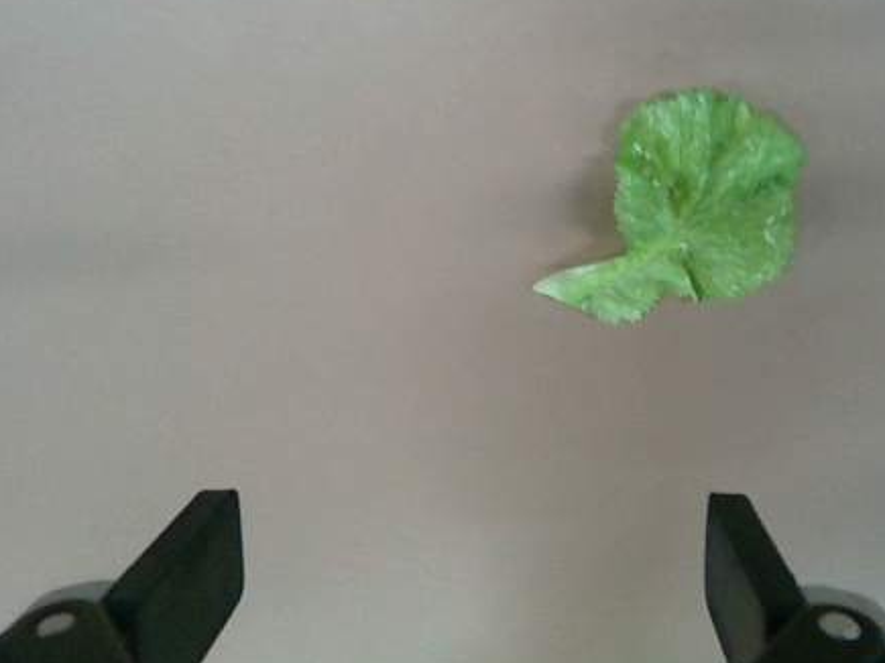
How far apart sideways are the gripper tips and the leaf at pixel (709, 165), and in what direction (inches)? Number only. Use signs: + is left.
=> -4.6
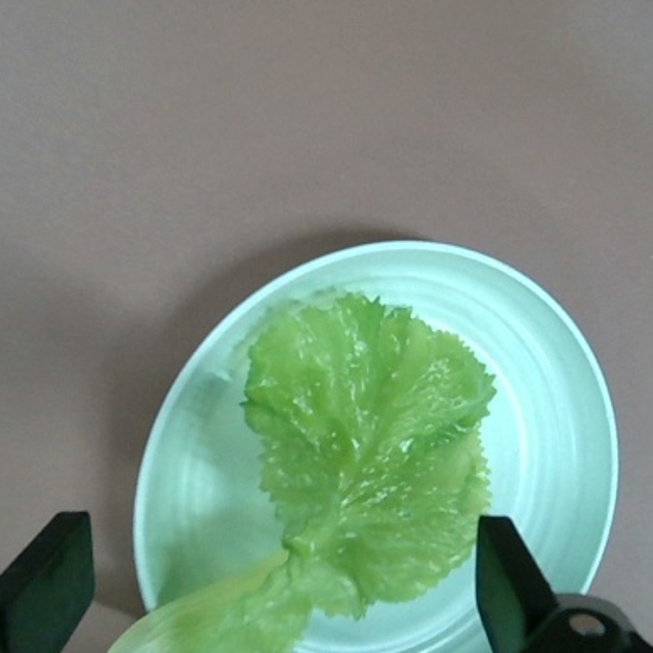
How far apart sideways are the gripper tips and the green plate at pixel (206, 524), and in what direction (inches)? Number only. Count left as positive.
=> 1.4
